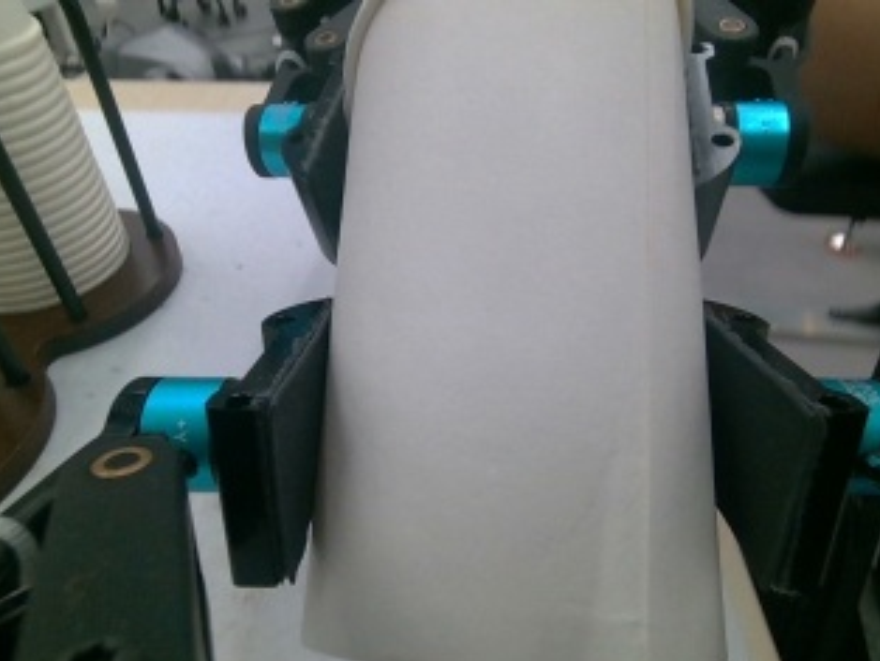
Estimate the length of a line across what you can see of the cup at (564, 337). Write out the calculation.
Physical size ≈ 5.4 cm
Opposite edges: (333, 337), (704, 337)
Size in the image = 704 − 333 = 371 px
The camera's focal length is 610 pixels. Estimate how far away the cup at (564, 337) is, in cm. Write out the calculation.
Depth = focal length × physical size ÷ size in the image = 610 × 5.4 ÷ 371 = 8.9 cm
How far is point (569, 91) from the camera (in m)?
0.09
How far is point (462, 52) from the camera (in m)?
0.09
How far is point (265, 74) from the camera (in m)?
1.86
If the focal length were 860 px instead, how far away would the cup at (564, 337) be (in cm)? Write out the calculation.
Depth = focal length × physical size ÷ size in the image = 860 × 5.4 ÷ 371 = 12.5 cm
